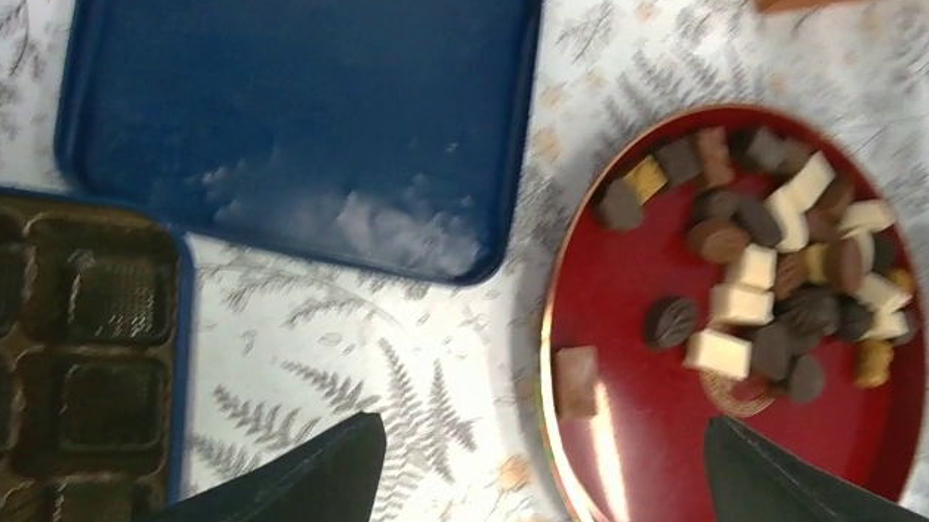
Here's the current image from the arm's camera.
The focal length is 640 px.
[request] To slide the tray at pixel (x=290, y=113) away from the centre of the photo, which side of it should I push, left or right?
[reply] Right.
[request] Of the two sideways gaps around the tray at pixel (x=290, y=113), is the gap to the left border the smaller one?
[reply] Yes.
